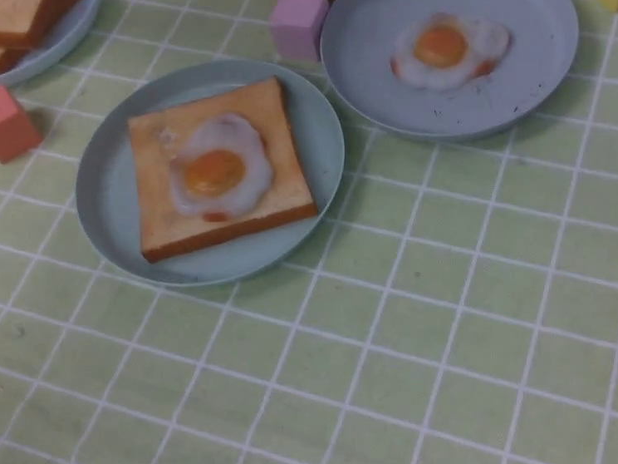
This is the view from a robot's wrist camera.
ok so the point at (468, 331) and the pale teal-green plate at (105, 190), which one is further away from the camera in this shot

The pale teal-green plate at (105, 190).

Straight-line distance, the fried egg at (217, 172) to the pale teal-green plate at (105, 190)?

9.2 centimeters.

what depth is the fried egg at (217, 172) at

50.6 centimeters.

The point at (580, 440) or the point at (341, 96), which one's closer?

The point at (580, 440).

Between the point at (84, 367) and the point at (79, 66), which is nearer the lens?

The point at (84, 367).

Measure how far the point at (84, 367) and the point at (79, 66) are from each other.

26.1 centimeters.

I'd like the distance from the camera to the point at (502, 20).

56.7 centimeters.

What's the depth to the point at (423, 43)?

55.7 centimeters.

